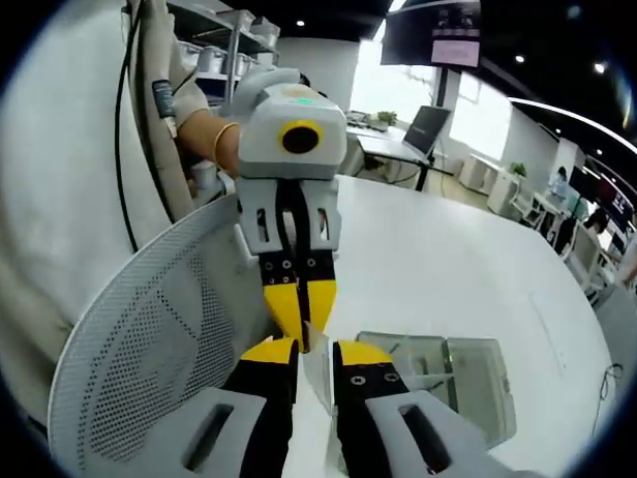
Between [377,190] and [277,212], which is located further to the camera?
[377,190]

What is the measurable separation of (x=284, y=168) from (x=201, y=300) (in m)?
0.151

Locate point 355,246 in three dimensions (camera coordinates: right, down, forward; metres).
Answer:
(0.071, 0.015, 0.418)

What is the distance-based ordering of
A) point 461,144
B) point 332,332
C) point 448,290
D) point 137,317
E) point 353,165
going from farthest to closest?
point 461,144, point 353,165, point 448,290, point 332,332, point 137,317

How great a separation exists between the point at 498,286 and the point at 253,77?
21.97 inches

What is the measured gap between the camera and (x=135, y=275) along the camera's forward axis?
125mm

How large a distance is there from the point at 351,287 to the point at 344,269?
1.56 inches

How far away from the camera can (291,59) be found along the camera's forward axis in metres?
3.459

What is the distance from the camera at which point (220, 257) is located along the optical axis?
0.709 feet

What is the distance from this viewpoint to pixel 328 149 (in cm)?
13.6

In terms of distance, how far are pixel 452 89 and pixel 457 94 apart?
15.8 centimetres

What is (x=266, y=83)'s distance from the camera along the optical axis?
4.67 inches

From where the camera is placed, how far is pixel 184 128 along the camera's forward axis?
0.256 meters

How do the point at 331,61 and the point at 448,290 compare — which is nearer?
the point at 448,290

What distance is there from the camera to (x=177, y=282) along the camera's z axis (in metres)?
0.165

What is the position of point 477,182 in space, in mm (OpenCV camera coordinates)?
(3285, -1180, 3550)

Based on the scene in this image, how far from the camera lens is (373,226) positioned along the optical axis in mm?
488
